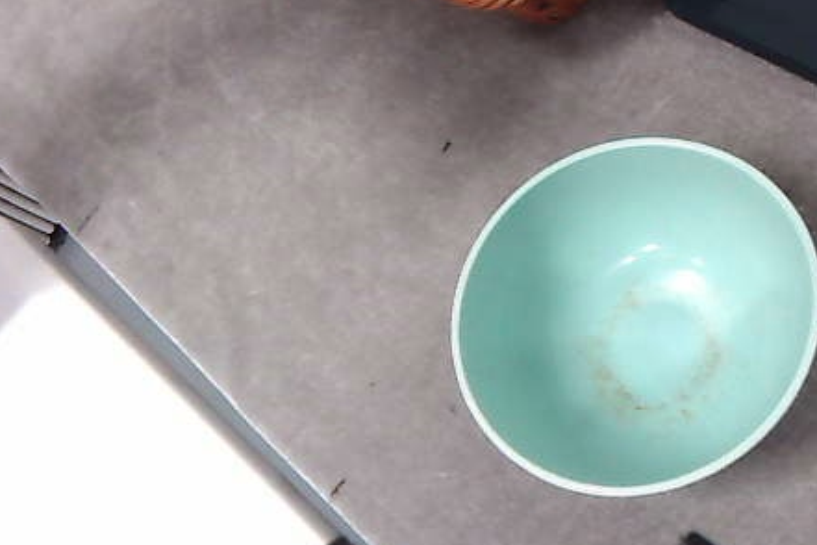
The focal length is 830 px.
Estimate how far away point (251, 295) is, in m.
0.396
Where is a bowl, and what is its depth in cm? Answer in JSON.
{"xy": [638, 314], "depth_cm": 32.3}
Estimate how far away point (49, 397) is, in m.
0.423
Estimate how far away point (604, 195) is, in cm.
30.3
